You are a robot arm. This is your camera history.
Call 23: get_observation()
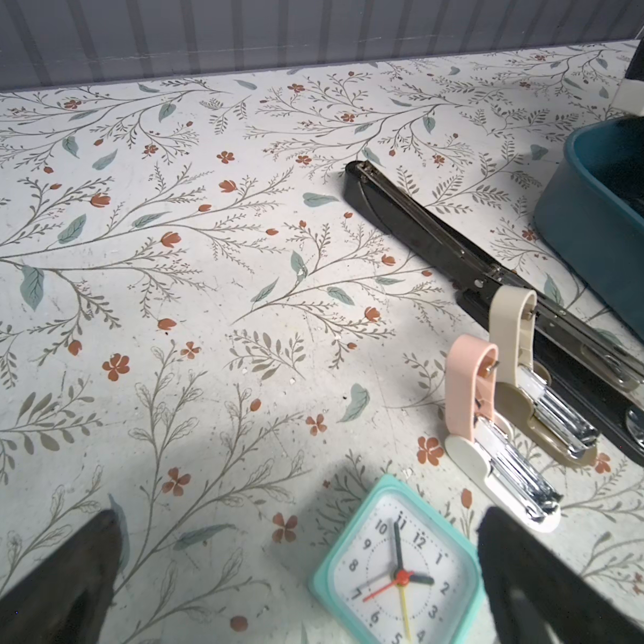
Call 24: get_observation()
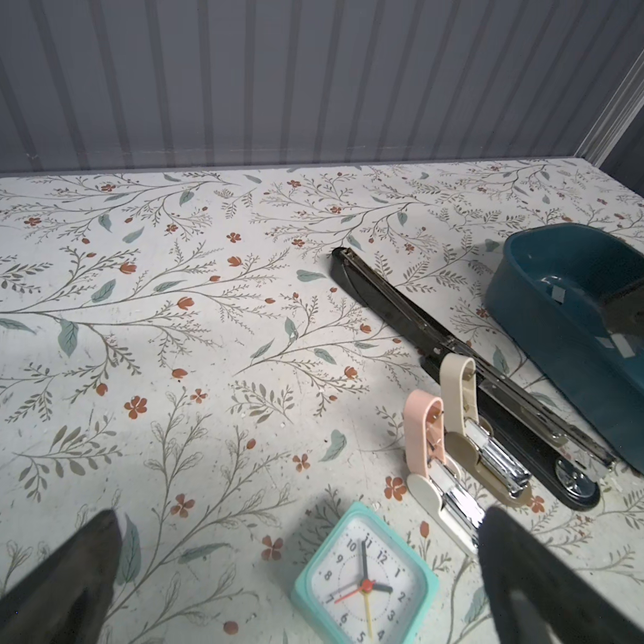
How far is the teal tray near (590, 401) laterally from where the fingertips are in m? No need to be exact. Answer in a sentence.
That's 0.25 metres to the right.

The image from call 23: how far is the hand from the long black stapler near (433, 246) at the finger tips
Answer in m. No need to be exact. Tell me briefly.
Looks like 0.23 metres.

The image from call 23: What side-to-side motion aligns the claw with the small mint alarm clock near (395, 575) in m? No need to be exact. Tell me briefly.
Best guess: 0.04 metres to the right.

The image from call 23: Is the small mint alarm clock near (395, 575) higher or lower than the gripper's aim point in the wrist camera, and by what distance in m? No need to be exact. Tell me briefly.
0.08 metres down.

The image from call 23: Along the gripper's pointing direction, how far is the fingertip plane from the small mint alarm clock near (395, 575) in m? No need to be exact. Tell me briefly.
Something like 0.03 metres.

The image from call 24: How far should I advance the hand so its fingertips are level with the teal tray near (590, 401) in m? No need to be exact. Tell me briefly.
Approximately 0.18 metres.

